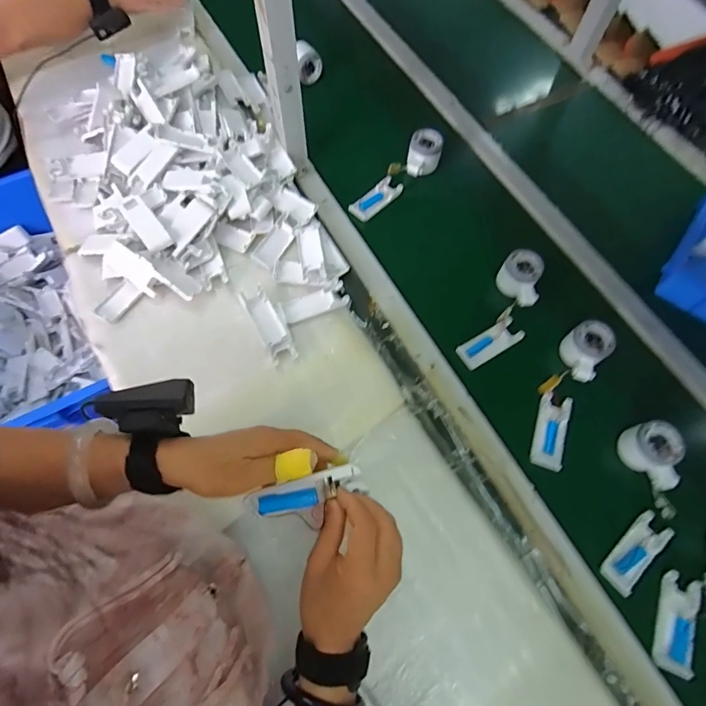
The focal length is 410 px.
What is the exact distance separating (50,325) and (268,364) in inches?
21.78

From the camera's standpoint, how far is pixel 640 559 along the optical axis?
52.6cm

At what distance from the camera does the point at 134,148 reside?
27.78 inches

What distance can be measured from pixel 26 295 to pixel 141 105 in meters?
0.472

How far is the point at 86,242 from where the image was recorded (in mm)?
671

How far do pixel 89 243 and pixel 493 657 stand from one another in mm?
821

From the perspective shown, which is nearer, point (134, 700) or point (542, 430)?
point (134, 700)

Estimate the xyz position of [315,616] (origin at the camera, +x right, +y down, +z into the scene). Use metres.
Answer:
(-0.029, 0.203, 0.319)

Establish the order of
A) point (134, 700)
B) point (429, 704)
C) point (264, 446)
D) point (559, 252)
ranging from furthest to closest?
point (559, 252), point (429, 704), point (264, 446), point (134, 700)

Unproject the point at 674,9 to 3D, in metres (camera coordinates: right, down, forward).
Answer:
(0.727, -0.779, 0.936)

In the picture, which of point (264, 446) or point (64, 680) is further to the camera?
point (264, 446)

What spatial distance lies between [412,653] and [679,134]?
1058 millimetres

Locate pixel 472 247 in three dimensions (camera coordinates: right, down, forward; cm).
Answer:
(24.2, -21.3, 83.7)

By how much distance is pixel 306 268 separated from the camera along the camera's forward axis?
0.664 m

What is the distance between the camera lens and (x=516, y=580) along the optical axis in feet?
1.700

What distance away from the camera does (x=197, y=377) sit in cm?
60.9

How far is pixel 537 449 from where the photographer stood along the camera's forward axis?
22.61 inches

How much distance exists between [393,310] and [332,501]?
37.5cm

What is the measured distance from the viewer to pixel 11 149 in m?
0.948

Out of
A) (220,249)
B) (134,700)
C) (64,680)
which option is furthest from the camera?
(220,249)

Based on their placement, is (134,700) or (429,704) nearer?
(134,700)

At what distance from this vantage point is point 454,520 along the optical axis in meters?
0.553

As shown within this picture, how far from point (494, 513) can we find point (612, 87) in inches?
35.92
